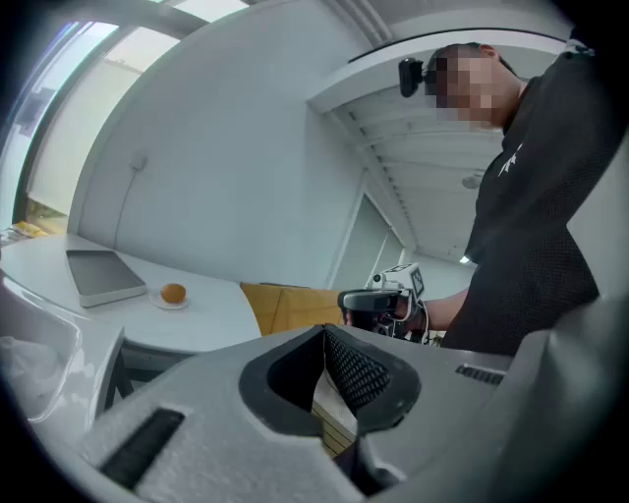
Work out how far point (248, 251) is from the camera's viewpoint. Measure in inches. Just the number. 41.4
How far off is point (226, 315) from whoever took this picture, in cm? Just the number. 51.2
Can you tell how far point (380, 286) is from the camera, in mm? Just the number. 274
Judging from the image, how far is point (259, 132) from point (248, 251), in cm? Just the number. 89.7
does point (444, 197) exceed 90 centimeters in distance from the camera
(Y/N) Y.
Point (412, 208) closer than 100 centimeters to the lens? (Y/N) N.
